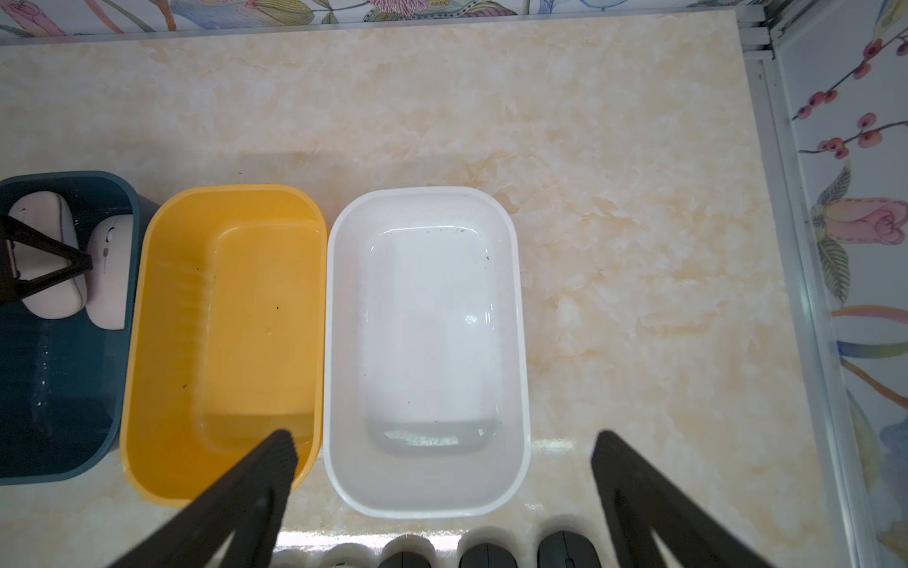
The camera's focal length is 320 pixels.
Vertical direction of the black mice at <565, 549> from the dark blue bin at <71, 385> in the frame: down
The horizontal direction the dark blue bin at <71, 385> must move in the image to reach the black mice is right.
